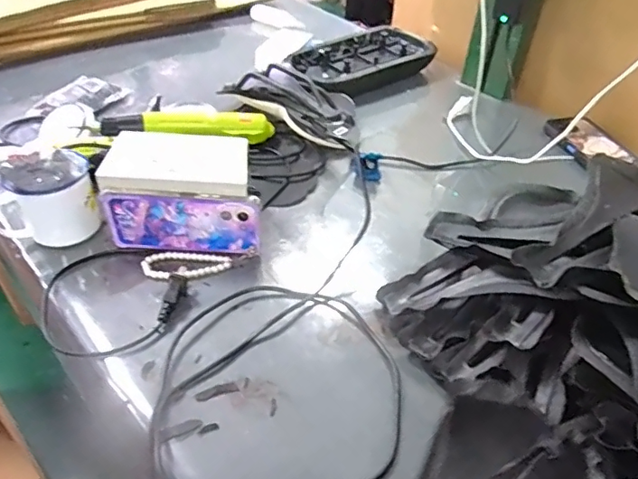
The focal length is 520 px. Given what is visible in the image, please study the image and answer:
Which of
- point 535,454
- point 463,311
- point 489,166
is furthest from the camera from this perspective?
point 489,166

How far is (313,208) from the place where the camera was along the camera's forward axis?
0.69 m

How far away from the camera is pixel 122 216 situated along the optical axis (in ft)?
1.86

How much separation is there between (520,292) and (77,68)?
0.93 metres

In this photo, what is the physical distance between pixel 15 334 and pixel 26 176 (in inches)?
43.99

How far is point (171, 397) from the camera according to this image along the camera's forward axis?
1.490ft

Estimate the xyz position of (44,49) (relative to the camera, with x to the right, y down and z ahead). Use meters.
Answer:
(-0.498, -0.342, 0.976)

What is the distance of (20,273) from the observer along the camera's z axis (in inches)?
46.49

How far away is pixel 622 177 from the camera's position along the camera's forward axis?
1.671 feet

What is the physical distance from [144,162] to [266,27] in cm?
72.0

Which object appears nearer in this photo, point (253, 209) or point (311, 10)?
point (253, 209)

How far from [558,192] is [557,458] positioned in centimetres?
29.9

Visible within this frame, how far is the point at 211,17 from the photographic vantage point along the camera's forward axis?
1134 mm

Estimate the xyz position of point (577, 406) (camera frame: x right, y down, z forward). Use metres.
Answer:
(0.232, 0.151, 0.451)

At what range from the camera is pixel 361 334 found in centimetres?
51.7

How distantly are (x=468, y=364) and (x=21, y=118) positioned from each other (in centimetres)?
74.0

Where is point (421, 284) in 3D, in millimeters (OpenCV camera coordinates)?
(108, 49, 541)

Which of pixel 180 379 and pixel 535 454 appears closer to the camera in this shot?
pixel 535 454

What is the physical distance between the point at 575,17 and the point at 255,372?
2.499 ft

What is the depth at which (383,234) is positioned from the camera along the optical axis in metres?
0.64

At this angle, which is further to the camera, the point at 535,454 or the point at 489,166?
the point at 489,166

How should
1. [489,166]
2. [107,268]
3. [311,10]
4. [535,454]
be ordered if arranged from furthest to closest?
[311,10] > [489,166] > [107,268] > [535,454]

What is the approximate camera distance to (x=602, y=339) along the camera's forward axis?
1.385 ft
